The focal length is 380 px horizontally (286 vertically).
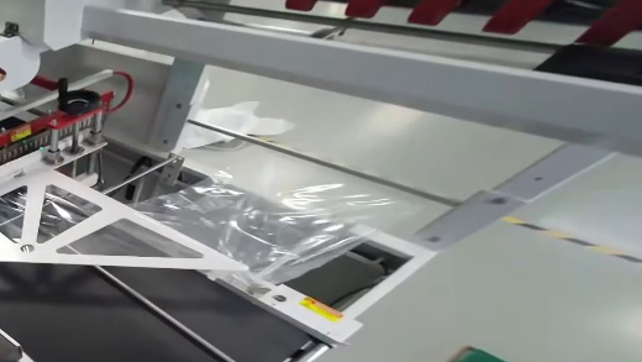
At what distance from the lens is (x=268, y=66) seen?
0.832 m

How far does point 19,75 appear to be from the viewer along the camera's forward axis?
0.805 metres

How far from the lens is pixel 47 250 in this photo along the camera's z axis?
688 mm

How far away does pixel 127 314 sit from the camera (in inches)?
28.77

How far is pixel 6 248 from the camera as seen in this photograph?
641 millimetres

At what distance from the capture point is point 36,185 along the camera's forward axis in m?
0.816

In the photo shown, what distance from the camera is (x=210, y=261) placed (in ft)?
2.716

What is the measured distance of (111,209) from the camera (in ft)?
2.733

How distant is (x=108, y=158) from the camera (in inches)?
58.05
